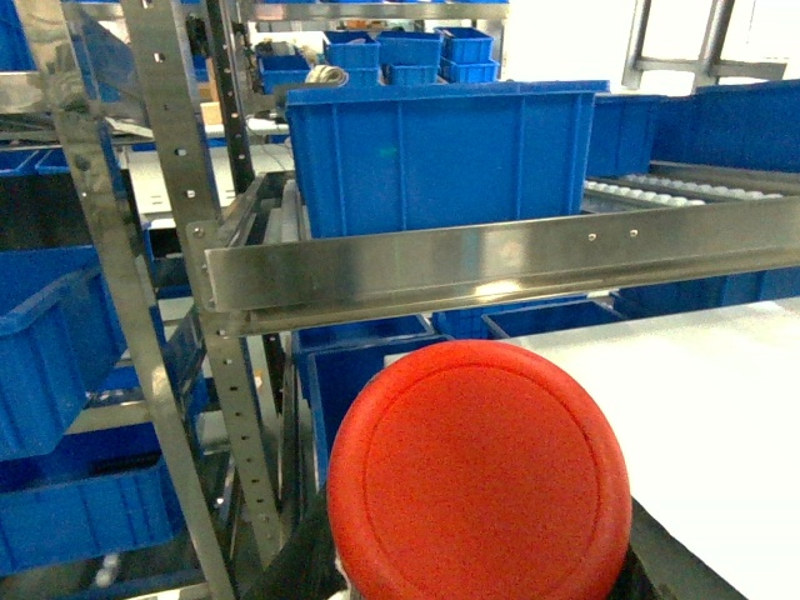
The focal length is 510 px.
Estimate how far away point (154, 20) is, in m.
0.510
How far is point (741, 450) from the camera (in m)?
0.497
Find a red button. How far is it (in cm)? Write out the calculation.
Location: (481, 475)
Edge pixels: (329, 470), (626, 470)
Apparent span = 626 - 329 = 297 px
Real span ≈ 3.9 cm
Depth = focal length * real span / apparent span = 510 * 3.9 / 297 = 6.7 cm
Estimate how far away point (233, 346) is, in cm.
70.8
